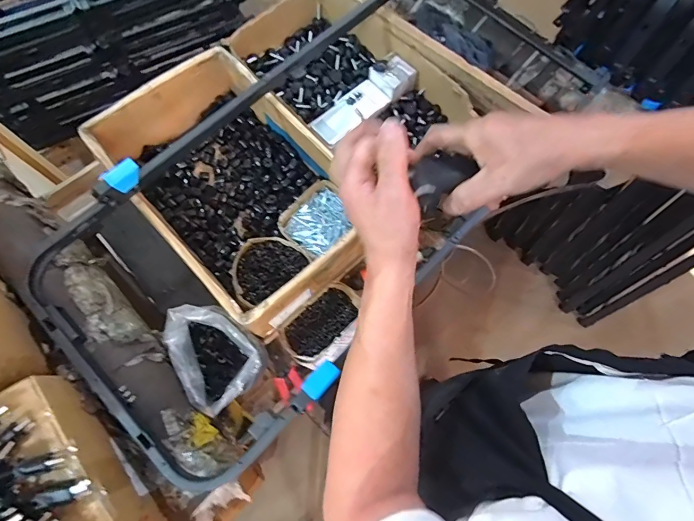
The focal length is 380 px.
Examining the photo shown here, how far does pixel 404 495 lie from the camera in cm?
35.2

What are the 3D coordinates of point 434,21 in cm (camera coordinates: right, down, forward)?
(20.1, -54.8, 87.7)

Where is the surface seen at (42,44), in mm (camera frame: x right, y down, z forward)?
(-1009, -713, 1264)

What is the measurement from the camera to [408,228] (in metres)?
0.34

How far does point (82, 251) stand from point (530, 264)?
5.148 feet

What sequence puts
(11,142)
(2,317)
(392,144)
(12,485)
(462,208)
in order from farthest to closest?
1. (11,142)
2. (2,317)
3. (12,485)
4. (462,208)
5. (392,144)

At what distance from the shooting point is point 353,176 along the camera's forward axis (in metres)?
0.37

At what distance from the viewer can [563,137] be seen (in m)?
0.33

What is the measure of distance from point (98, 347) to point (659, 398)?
27.69 inches

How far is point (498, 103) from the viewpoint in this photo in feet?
2.81

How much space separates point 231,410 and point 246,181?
0.51 meters

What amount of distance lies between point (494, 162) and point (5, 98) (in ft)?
5.68

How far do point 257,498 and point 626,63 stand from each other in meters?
1.55

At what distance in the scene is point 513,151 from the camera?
35.1cm

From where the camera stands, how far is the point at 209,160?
917 mm

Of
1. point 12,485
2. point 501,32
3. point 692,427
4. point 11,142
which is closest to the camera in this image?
point 692,427

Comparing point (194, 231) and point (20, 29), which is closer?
point (194, 231)

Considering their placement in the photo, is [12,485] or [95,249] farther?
[95,249]

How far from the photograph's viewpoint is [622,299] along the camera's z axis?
4.109 feet

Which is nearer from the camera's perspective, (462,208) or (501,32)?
(462,208)

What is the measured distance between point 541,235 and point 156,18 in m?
1.73

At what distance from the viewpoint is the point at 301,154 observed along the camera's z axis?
88.2 centimetres

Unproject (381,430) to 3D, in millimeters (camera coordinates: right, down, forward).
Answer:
(33, 159, 357)
